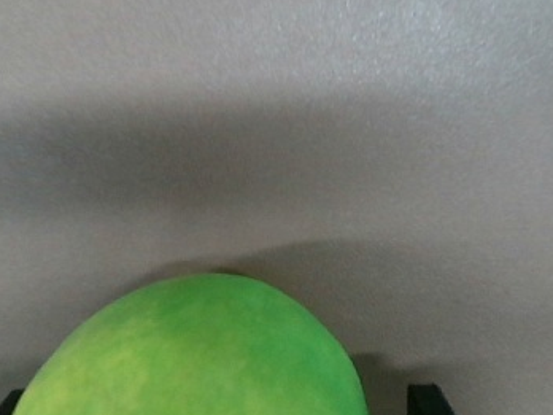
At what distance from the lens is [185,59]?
0.154 meters

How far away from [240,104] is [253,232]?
0.111 ft

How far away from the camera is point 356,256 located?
163mm

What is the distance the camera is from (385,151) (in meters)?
0.158

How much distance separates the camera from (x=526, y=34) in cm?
15.1

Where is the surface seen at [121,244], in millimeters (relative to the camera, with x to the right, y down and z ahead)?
(-42, 10, 165)

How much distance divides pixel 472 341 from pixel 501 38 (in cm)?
7.9

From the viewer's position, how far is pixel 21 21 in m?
0.154

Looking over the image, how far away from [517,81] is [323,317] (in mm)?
79

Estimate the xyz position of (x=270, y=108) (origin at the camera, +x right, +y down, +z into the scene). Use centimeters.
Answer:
(-0.2, -2.5, 15.6)

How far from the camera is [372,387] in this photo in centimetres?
17.1

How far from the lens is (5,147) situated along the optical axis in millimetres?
160

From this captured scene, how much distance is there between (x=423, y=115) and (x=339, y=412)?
0.076 m

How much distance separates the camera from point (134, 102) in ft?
0.515

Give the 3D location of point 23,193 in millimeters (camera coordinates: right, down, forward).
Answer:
(-68, -4, 163)

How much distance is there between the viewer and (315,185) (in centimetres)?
16.0

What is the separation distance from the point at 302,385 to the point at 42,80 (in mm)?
101

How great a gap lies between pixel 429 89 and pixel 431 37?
0.013 meters
